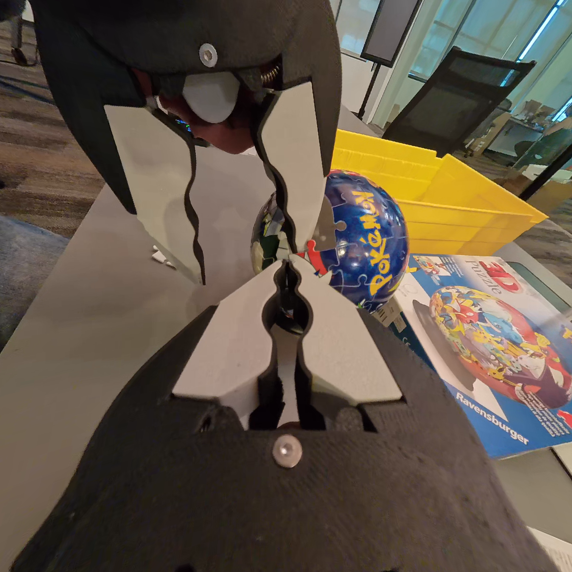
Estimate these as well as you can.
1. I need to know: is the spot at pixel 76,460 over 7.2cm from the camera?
yes
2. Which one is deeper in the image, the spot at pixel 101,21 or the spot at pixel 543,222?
the spot at pixel 543,222
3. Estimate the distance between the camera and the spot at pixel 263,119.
10.0cm
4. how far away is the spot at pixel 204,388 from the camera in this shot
6.5cm
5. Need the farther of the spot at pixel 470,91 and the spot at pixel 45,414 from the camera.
the spot at pixel 470,91
